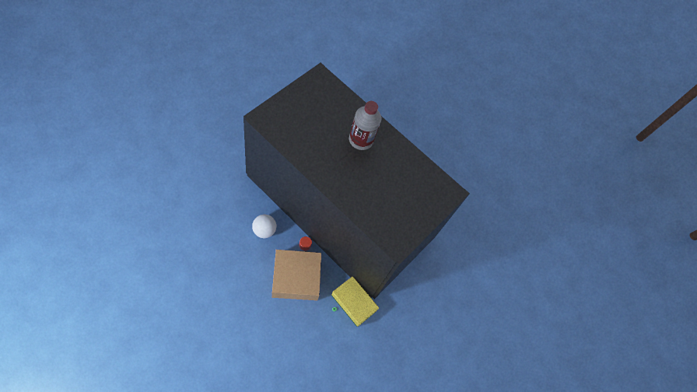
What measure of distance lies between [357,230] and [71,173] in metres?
0.853

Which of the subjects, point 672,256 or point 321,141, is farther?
point 672,256

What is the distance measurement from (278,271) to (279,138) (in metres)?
0.359

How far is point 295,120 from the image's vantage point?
1333 mm

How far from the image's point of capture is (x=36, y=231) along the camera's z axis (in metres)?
1.406

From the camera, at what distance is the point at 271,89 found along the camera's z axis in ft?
5.659

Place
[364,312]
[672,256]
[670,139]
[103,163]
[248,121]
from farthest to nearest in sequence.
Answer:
[670,139] → [672,256] → [103,163] → [364,312] → [248,121]

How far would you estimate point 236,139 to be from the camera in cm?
162.2

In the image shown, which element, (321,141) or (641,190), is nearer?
(321,141)

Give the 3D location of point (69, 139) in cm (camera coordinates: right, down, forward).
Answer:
(-81.2, -16.4, 153.8)

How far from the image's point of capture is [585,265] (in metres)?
1.610

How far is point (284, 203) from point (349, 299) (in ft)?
1.066

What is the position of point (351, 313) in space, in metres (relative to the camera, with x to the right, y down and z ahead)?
(0.007, 0.311, 1.403)

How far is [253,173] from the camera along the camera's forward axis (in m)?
1.518

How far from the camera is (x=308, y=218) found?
4.687 ft

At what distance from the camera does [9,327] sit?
1292 mm

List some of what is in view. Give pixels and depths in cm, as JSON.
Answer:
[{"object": "sponge", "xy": [355, 301], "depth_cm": 141.8}, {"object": "box", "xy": [296, 274], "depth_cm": 140.7}, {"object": "cylinder", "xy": [305, 243], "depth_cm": 147.8}, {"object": "bottle", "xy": [365, 126], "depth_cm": 123.3}]

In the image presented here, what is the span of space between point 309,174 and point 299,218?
0.778 ft
